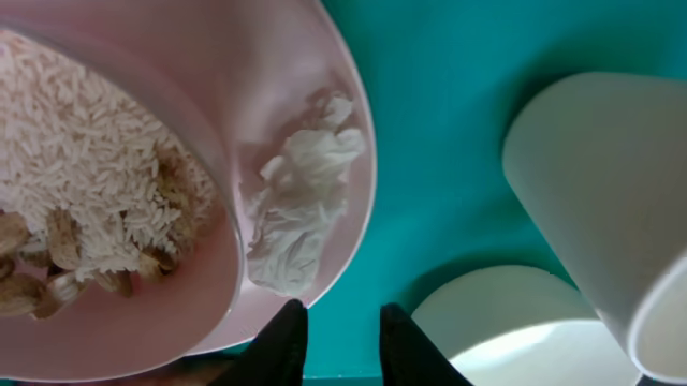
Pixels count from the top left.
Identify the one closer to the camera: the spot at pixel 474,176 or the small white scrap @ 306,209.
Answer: the small white scrap @ 306,209
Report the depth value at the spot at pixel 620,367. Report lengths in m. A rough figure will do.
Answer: approximately 0.17 meters
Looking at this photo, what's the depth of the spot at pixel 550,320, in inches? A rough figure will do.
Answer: approximately 6 inches
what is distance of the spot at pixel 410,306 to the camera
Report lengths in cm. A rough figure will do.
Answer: approximately 20 centimeters
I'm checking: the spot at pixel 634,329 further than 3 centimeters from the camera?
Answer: yes
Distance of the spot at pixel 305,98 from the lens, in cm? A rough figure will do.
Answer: approximately 12 centimeters
